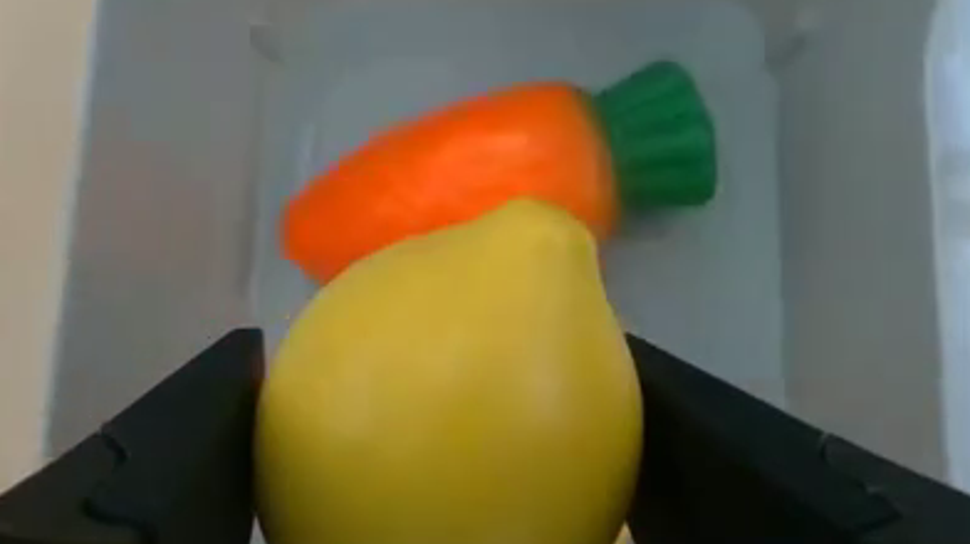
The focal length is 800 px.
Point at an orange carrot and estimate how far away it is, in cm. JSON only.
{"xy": [459, 179], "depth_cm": 15.6}
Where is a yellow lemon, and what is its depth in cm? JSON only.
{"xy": [449, 433], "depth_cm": 7.6}
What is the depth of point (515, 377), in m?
0.08
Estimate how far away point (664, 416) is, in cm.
8.8
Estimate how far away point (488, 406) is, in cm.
7.6
